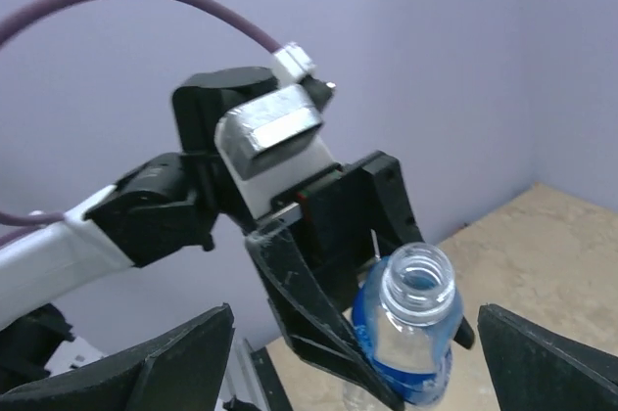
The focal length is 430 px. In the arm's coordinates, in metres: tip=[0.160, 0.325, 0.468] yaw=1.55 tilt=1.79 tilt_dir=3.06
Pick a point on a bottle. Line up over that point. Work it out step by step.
Bottle: at (407, 307)
Going straight down, the gripper lands: below the picture
Offset right in the picture ≈ 0.015 m
Offset up in the picture ≈ 0.025 m
Picture right, in the arm's axes = (cos(yaw), sin(yaw)) = (cos(1.55), sin(1.55)) = (0.021, 1.000)
Picture up, in the arm's axes = (-sin(yaw), cos(yaw)) = (-1.000, 0.021)
Move = offset right × picture right + offset up × picture up = 0.015 × (0.021, 1.000) + 0.025 × (-1.000, 0.021) = (-0.025, 0.016) m
New position = tip + move = (0.160, 0.325) + (-0.025, 0.016) = (0.135, 0.341) m
Length of the move = √((-0.025)² + 0.016²) = 0.030 m
Lined up before the move (within 0.02 m)? 0.030 ≥ 0.02, so no
